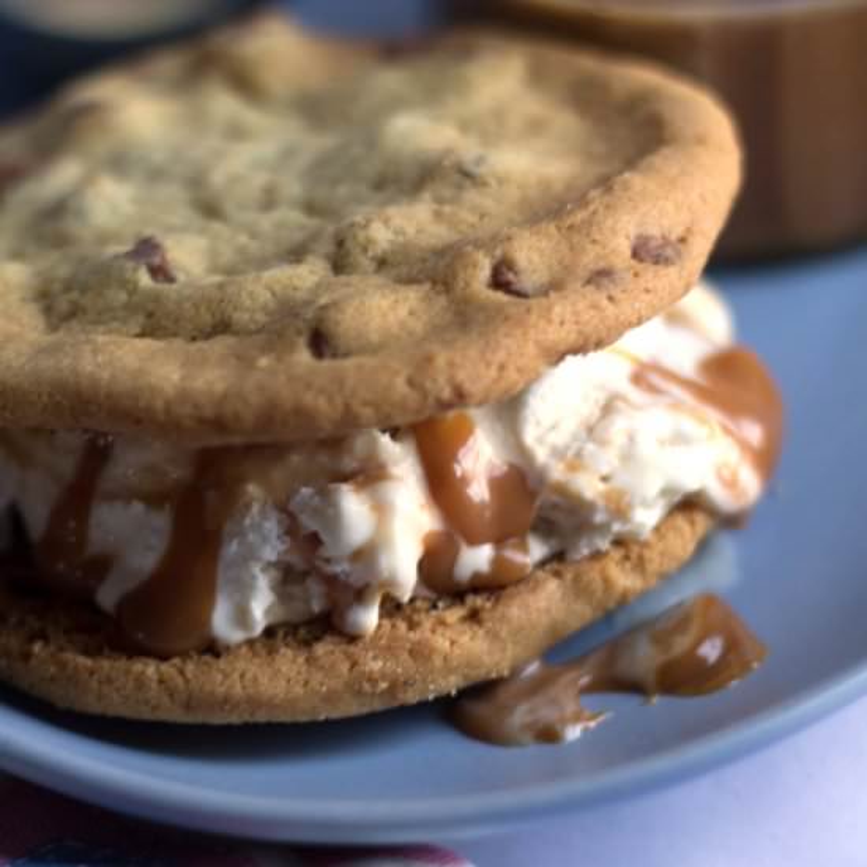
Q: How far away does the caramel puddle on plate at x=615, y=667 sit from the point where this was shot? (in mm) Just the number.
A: 247
